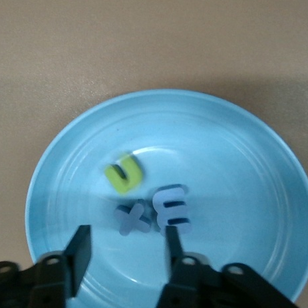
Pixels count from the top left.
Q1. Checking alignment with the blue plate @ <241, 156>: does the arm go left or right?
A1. right

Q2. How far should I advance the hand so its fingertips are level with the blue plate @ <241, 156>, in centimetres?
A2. 1.4

